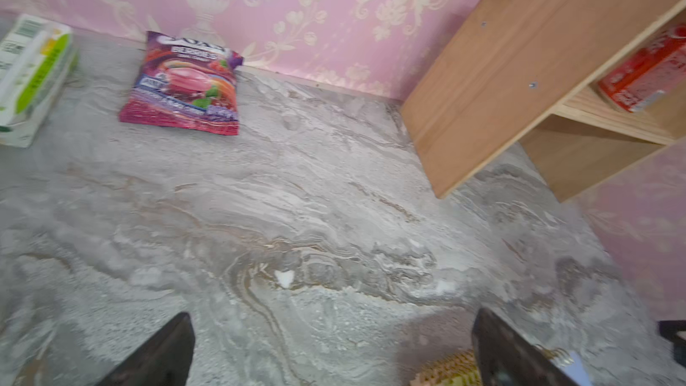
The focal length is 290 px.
By how much should the gripper move forward to bring its tips level with the purple snack pouch at (182,84)?
Answer: 291mm
Along the gripper frame's vertical axis, how far is the purple snack pouch at (182,84) from where the gripper points?
Answer: up by 10mm
would 300mm of forward travel leave the gripper short of the green-and-white box at (14,84)
Yes or no?
Answer: no
What left-right and up-down translation of the end effector aligns it with the green-and-white box at (14,84), leaving depth alone?
Answer: left by 290mm / up by 31mm
Test item: indicate whether the purple snack pouch at (182,84) is located left or right of the gripper.
Answer: left
